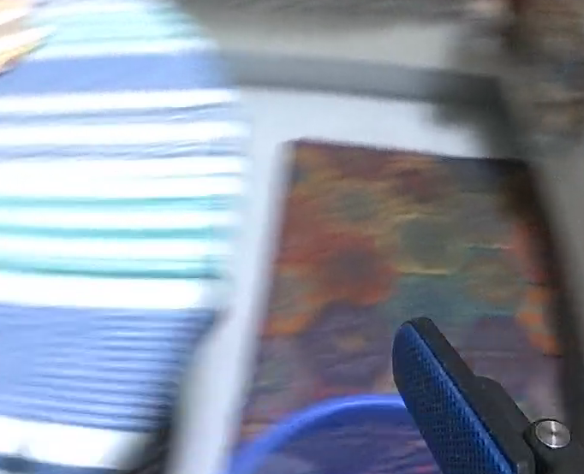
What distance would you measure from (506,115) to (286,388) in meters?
0.752

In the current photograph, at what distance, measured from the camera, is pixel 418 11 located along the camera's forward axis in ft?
2.899

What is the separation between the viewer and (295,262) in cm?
79.1

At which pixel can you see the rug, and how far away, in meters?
[401, 224], 0.853 meters

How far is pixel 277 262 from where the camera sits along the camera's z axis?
31.01 inches

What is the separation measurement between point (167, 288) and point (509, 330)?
65.9 centimetres

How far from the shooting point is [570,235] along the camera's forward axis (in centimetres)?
70.5

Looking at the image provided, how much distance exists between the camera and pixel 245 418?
0.631m

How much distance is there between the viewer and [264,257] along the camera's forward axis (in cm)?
79.3

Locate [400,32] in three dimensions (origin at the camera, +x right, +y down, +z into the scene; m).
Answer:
(0.215, -0.372, 0.922)

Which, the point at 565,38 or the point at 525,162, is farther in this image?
the point at 525,162

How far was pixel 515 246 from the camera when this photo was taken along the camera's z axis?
840mm

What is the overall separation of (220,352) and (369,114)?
58.5cm

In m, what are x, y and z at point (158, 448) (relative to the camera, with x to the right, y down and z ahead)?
(-0.044, 0.077, 0.174)

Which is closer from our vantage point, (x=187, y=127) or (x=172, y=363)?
(x=172, y=363)

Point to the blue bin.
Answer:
(229, 464)

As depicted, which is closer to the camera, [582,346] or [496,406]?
[496,406]

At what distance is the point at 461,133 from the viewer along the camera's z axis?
101.6 cm

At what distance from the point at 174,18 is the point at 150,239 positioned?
21.8cm
